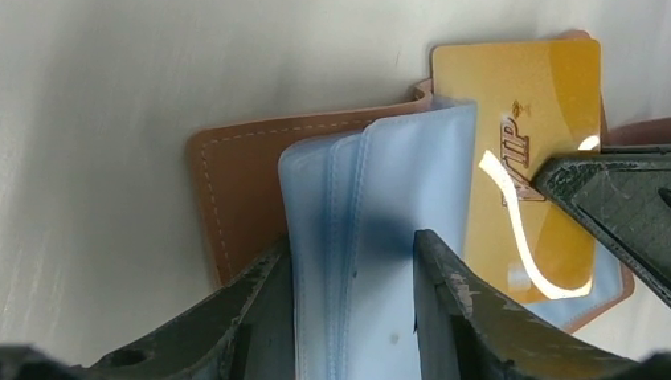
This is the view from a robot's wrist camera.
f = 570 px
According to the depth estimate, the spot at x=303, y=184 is 139 millimetres from the camera.
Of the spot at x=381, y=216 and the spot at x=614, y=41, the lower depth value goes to the spot at x=381, y=216.
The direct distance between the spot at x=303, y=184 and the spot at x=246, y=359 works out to 64 millimetres.
